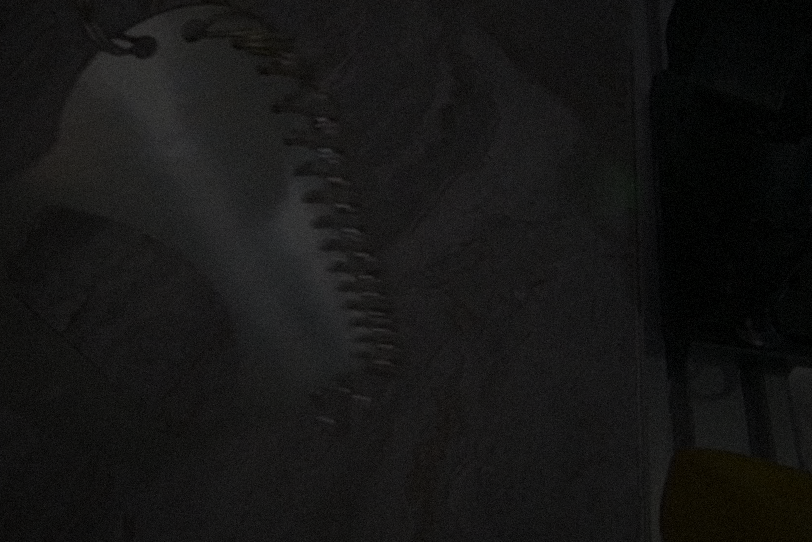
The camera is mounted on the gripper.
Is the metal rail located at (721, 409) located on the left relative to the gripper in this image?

no

